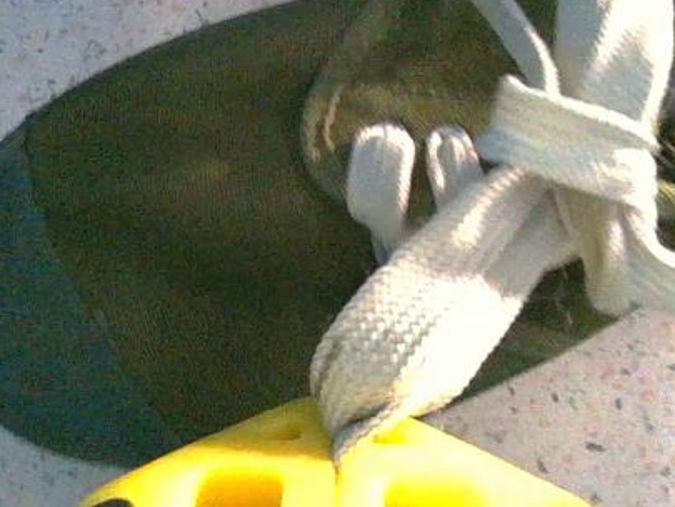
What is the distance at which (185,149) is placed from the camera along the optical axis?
0.145 metres

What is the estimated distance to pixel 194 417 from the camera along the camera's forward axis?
0.151m

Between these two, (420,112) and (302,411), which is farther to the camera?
(420,112)

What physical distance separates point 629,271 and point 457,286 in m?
0.029

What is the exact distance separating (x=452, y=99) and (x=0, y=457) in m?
0.160

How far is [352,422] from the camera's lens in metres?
0.082

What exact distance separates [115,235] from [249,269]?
0.032 meters

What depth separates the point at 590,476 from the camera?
0.170 m

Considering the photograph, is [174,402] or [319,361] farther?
[174,402]

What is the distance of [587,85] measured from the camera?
8.9 cm

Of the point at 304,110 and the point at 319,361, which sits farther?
the point at 304,110

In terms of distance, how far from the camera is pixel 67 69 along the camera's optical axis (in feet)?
0.659

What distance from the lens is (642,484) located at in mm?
169

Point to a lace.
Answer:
(420, 329)

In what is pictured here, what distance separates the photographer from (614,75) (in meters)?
0.090

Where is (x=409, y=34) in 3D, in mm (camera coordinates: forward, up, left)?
(138, 48, -16)

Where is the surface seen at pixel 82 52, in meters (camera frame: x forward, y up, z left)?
(0.201, 0.064, 0.082)

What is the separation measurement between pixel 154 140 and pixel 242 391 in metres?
0.060
